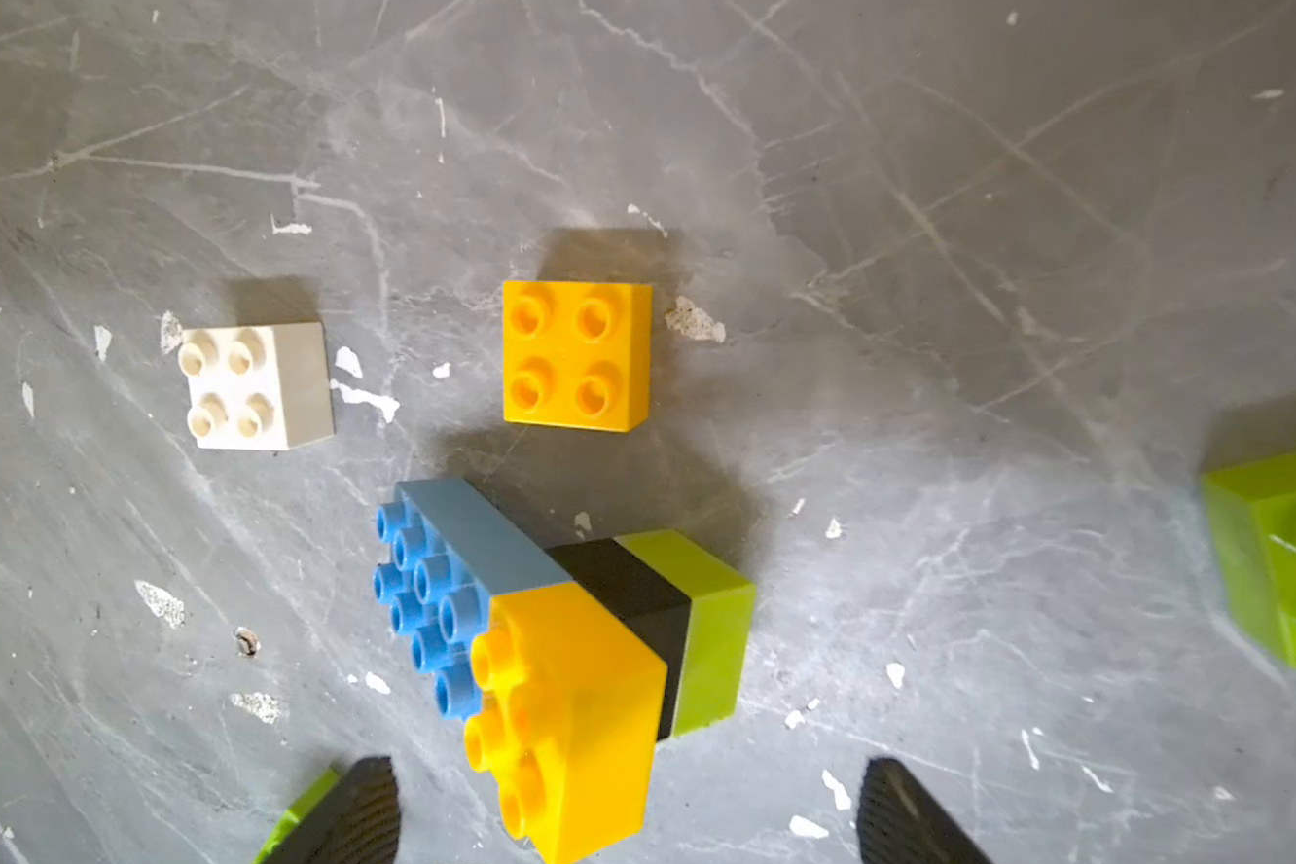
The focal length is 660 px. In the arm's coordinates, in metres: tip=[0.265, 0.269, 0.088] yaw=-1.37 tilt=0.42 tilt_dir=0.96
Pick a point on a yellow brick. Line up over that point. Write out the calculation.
Yellow brick: pixel (564, 730)
Going straight down, the gripper lands at: (659, 703)
Gap right in the image: about -0.012 m
Gap up in the image: about 0.000 m
Image right, in the arm's axes = (cos(yaw), sin(yaw)) = (cos(-1.37), sin(-1.37)) = (0.199, -0.980)
Image up, in the arm's axes = (-sin(yaw), cos(yaw)) = (0.980, 0.199)
Move = gap right * image right + gap up * image up = -0.012 * (0.199, -0.980) + 0.000 * (0.980, 0.199) = (-0.002, 0.012) m
New position = tip + move = (0.265, 0.269) + (-0.002, 0.012) = (0.263, 0.281) m
Length of the move = sqrt((-0.002)^2 + 0.012^2) = 0.012 m
Lined up to begin with (within 0.02 m)? 0.012 < 0.02, so yes
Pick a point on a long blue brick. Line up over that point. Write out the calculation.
Long blue brick: pixel (460, 559)
Going straight down, the gripper lands at: (659, 703)
Gap right in the image: about -0.046 m
Gap up in the image: about 0.016 m
Image right, in the arm's axes = (cos(yaw), sin(yaw)) = (cos(-1.37), sin(-1.37)) = (0.199, -0.980)
Image up, in the arm's axes = (-sin(yaw), cos(yaw)) = (0.980, 0.199)
Move = gap right * image right + gap up * image up = -0.046 * (0.199, -0.980) + 0.016 * (0.980, 0.199) = (0.007, 0.048) m
New position = tip + move = (0.265, 0.269) + (0.007, 0.048) = (0.272, 0.317) m
Length of the move = sqrt(0.007^2 + 0.048^2) = 0.049 m
Lined up to begin with (within 0.02 m)? 0.049 >= 0.02, so no
